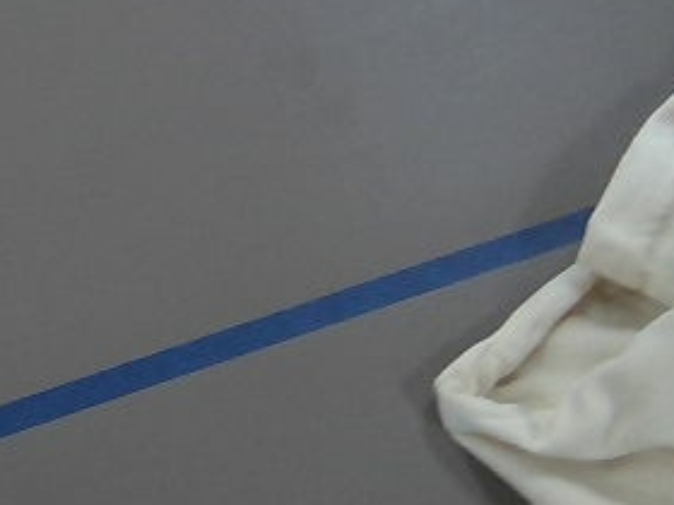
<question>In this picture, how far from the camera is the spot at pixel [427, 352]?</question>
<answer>The depth is 37.8 centimetres.</answer>
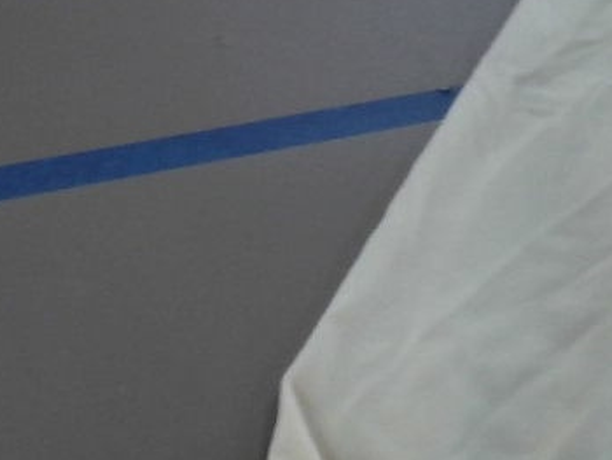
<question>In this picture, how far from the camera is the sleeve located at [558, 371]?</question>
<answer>The depth is 20.8 centimetres.</answer>
